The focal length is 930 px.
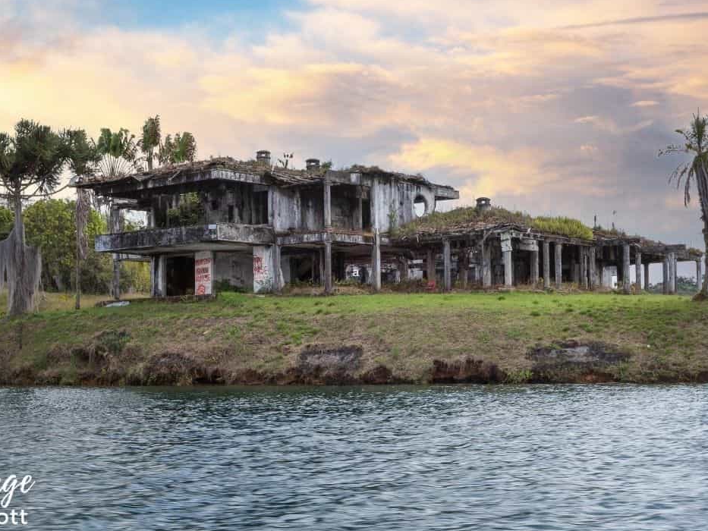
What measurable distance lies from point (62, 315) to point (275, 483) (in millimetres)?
43437

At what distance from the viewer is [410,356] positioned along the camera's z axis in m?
45.7

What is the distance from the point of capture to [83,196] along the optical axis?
2784 inches

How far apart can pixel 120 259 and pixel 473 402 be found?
4340cm

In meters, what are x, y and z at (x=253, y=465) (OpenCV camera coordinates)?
(-2.50, 4.96, 22.98)

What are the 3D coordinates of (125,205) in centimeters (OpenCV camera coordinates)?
(-1762, -465, 7170)

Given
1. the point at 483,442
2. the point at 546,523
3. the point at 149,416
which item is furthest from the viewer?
the point at 149,416

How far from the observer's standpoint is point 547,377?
4294cm

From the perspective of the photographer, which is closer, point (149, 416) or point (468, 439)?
point (468, 439)

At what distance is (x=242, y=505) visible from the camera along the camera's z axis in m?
18.7

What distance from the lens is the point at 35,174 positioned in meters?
64.9

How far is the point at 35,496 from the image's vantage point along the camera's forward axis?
19.8 m

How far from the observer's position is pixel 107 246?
67.2 meters

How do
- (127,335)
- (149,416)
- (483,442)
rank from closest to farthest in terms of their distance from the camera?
(483,442), (149,416), (127,335)

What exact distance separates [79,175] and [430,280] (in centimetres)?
2727

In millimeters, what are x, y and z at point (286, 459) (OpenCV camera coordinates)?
(-1729, 4966, 23749)

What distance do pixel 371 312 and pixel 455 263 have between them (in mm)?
28026

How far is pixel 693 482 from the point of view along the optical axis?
20.3 meters

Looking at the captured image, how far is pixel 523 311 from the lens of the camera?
164 ft

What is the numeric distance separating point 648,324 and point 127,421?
27176mm

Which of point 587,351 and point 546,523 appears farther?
point 587,351

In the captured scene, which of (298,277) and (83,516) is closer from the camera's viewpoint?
(83,516)

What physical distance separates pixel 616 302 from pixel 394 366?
49.7 ft
